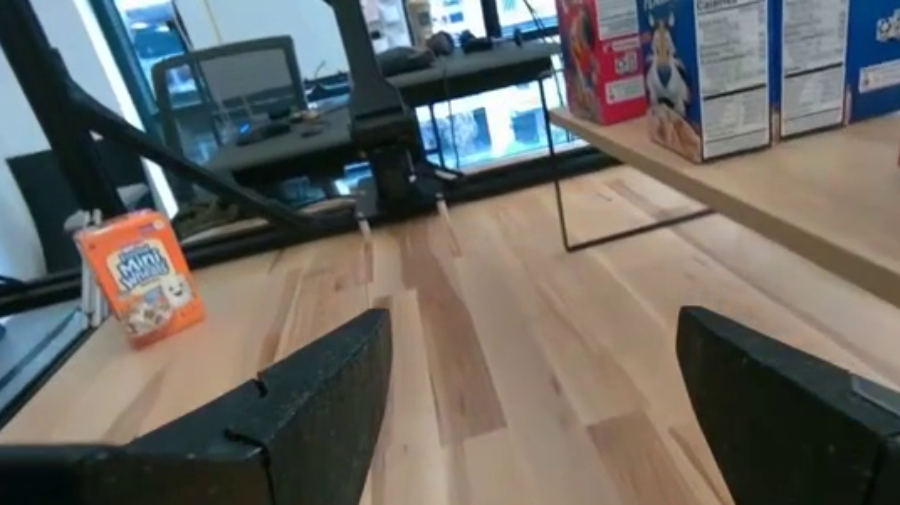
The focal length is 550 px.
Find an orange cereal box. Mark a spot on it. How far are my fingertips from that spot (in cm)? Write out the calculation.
Where the fingertips would meet: pixel (542, 327), depth ≈ 10.9 cm
Orange cereal box: pixel (130, 249), depth ≈ 52.3 cm
Ahead = object depth − fingertip depth = 52.3 − 10.9 = 41.4 cm
Right of the fingertips ≈ -35.9 cm
Down from the fingertips ≈ -0.5 cm
Total distance = √(ahead² + right² + down²) = √(41.4² + (-35.9)² + (-0.5)²) = 54.8 cm
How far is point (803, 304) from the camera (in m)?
0.403
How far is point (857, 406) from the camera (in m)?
0.064
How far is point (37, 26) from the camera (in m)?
0.614
